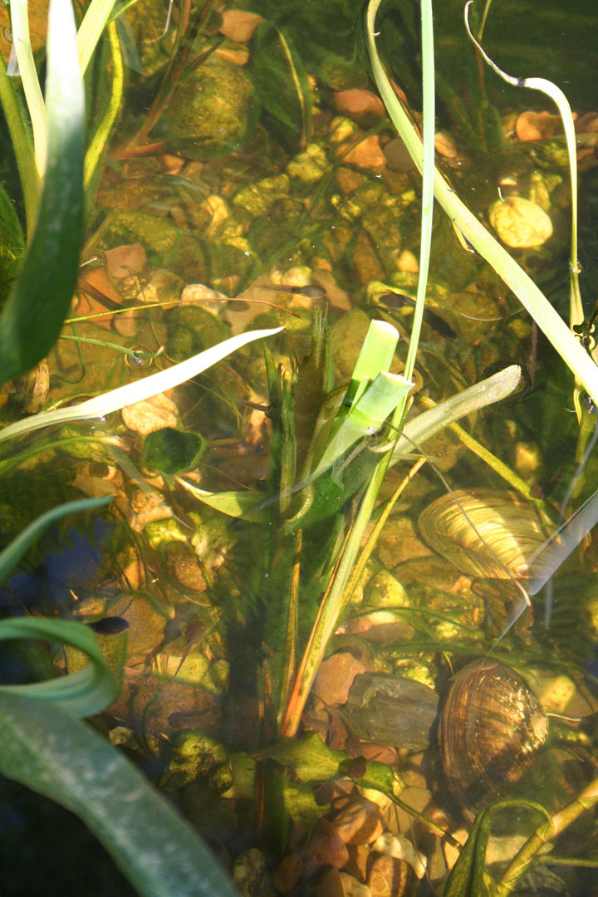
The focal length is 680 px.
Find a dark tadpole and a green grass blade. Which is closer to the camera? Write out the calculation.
Dark tadpole: pixel (427, 313), depth ≈ 49.9 cm
Green grass blade: pixel (110, 110), depth ≈ 44.9 cm
Comparison: 44.9 < 49.9
Closer to the camera: green grass blade
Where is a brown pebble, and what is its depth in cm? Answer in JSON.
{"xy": [336, 677], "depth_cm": 39.4}
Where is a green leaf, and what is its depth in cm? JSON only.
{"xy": [286, 83], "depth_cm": 55.3}
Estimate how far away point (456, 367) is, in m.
0.48
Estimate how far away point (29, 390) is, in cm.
40.4
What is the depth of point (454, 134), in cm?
55.6
